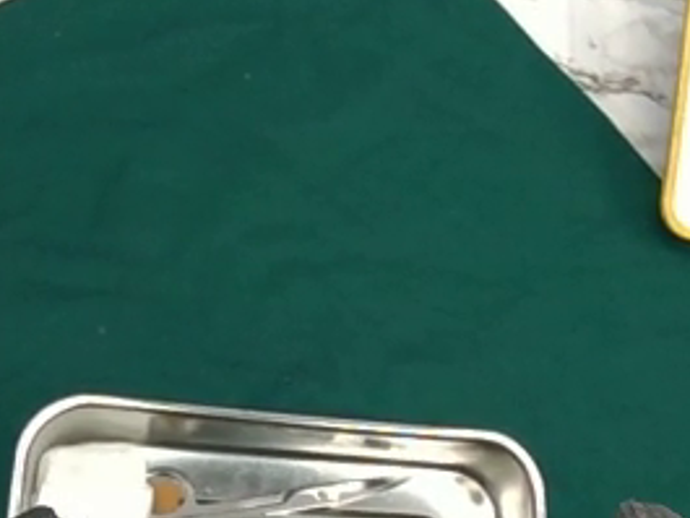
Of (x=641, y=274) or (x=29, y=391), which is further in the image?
(x=641, y=274)

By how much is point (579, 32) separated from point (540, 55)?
4.1 centimetres

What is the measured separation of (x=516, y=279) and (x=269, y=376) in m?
0.154

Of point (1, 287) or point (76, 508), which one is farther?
point (1, 287)

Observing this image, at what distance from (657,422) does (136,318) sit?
28.7cm

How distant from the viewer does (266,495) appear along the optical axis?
486 mm

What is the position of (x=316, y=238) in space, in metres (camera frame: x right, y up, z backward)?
(-0.015, 0.010, -0.558)

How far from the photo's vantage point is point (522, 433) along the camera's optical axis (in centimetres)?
53.2

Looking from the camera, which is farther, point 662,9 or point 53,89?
point 662,9

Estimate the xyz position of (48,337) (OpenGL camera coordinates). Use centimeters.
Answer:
(-14.3, -3.8, -49.7)

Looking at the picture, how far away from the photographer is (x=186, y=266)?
0.532 metres

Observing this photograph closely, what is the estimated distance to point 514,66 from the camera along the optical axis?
0.642 metres

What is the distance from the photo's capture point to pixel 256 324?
527mm

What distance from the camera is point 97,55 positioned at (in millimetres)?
572

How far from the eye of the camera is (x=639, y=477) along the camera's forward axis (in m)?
0.537

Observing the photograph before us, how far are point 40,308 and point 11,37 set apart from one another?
0.502 feet

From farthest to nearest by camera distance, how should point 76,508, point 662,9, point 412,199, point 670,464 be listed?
point 662,9 > point 412,199 > point 670,464 > point 76,508

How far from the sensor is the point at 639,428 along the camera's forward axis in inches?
21.66

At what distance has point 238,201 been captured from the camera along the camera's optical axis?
55.6cm

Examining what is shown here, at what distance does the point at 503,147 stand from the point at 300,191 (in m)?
0.129

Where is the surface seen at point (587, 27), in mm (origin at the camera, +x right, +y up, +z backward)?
(156, 147, -676)

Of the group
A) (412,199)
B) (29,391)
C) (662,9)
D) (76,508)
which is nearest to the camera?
(76,508)

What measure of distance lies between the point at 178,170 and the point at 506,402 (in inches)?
8.39
